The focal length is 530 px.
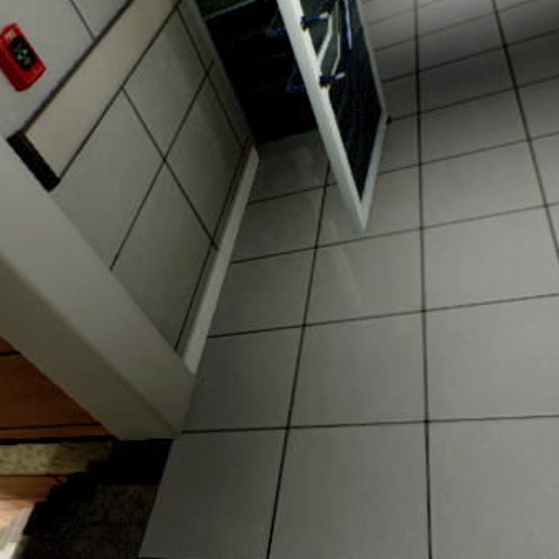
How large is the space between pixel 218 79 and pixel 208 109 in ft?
0.94

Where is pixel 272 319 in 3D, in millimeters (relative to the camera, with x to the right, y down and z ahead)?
(-33, 190, 2376)

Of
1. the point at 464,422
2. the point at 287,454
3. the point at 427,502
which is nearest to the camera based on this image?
the point at 427,502

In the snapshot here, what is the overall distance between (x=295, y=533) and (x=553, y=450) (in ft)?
2.70

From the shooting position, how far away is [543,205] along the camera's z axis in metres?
2.29

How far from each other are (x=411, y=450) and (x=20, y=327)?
133cm

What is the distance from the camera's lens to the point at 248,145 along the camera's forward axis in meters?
3.37

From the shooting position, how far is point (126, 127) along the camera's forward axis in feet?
7.08

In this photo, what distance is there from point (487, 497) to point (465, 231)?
1187 mm

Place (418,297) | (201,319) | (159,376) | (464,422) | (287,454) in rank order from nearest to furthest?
(464,422), (287,454), (159,376), (418,297), (201,319)

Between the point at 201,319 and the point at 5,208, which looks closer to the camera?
the point at 5,208

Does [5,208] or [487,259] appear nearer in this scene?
[5,208]

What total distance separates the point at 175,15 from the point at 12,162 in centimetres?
154

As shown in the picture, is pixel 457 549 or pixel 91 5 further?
pixel 91 5

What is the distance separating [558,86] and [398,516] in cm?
237

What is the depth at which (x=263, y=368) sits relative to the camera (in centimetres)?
218

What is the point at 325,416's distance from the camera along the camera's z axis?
1911 millimetres

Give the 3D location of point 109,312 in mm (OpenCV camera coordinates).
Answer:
(-593, 122, 1812)

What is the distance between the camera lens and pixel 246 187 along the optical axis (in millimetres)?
3187

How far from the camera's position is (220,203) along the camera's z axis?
2.86 m

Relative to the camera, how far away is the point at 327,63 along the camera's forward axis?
7.31 feet

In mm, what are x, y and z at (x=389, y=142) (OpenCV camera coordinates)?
(607, -740, 3047)

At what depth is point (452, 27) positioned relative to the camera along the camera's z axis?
3.76m
